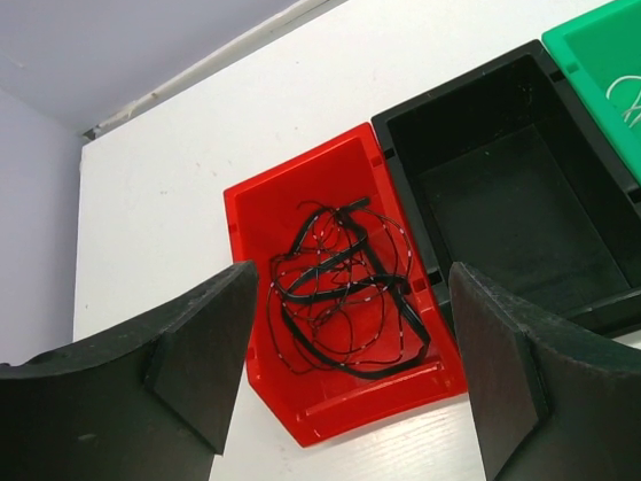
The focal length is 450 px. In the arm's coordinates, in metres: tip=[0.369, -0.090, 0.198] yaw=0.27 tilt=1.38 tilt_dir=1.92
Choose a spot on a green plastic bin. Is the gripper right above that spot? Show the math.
Green plastic bin: at (627, 36)
Where the gripper would land: (433, 339)
Offset right in the picture ≈ 0.138 m
Offset up in the picture ≈ 0.180 m
Picture right, in the arm's axes = (cos(yaw), sin(yaw)) = (cos(0.27), sin(0.27)) = (0.964, 0.267)
Picture up, in the arm's axes = (-sin(yaw), cos(yaw)) = (-0.267, 0.964)
Move = offset right × picture right + offset up × picture up = 0.138 × (0.964, 0.267) + 0.180 × (-0.267, 0.964) = (0.085, 0.210) m
Target = tip + move = (0.369, -0.090) + (0.085, 0.210) = (0.454, 0.120) m
Length of the move = √(0.085² + 0.210²) = 0.227 m
Lined up (within 0.02 m)? 0.227 ≥ 0.02, so no
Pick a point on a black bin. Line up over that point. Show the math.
Black bin: at (516, 191)
Where the gripper would land: (433, 339)
Offset right in the picture ≈ 0.054 m
Offset up in the picture ≈ 0.114 m
Picture right, in the arm's axes = (cos(yaw), sin(yaw)) = (cos(0.27), sin(0.27)) = (0.964, 0.267)
Picture up, in the arm's axes = (-sin(yaw), cos(yaw)) = (-0.267, 0.964)
Move = offset right × picture right + offset up × picture up = 0.054 × (0.964, 0.267) + 0.114 × (-0.267, 0.964) = (0.022, 0.124) m
Target = tip + move = (0.369, -0.090) + (0.022, 0.124) = (0.391, 0.034) m
Length of the move = √(0.022² + 0.124²) = 0.126 m
Lined up already (within 0.02 m)? 0.126 ≥ 0.02, so no
